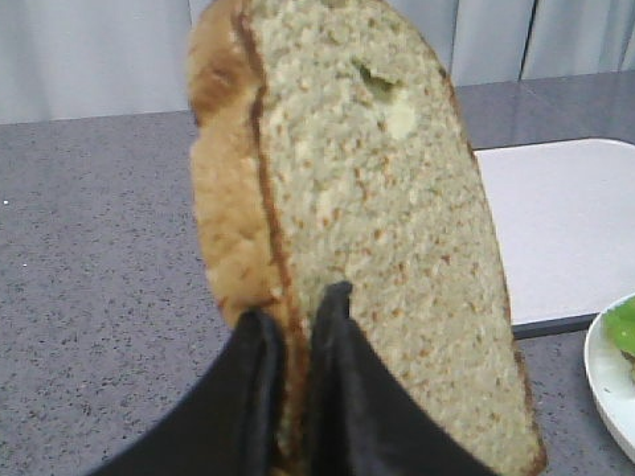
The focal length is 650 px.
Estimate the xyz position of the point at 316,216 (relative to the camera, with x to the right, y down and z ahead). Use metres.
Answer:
(0.000, -0.004, 0.132)

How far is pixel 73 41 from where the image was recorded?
661 mm

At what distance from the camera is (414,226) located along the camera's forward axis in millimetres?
159

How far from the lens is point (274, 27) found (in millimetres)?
131

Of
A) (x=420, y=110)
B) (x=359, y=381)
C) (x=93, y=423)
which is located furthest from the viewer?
(x=93, y=423)

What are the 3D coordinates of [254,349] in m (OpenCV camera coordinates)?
(-0.010, 0.018, 0.104)

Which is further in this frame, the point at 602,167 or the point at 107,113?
the point at 107,113

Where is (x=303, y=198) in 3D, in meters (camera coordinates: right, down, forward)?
(-0.003, -0.008, 0.129)

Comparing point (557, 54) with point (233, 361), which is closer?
point (233, 361)

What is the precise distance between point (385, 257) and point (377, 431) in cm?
7.0

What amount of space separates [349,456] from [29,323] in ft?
1.280

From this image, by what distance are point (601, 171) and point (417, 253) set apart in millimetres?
485

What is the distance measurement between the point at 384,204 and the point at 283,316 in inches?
1.74

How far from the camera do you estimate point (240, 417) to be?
0.271ft

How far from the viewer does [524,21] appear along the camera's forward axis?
0.760 m

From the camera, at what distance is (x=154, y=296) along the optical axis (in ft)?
1.451

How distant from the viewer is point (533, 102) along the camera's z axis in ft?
2.413

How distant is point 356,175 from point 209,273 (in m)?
0.040

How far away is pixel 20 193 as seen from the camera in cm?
56.2

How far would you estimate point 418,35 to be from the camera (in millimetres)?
174

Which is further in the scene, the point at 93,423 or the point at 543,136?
the point at 543,136

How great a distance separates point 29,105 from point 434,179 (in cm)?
62.8

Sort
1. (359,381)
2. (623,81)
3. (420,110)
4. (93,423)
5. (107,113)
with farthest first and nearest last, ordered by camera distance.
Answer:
1. (623,81)
2. (107,113)
3. (93,423)
4. (420,110)
5. (359,381)
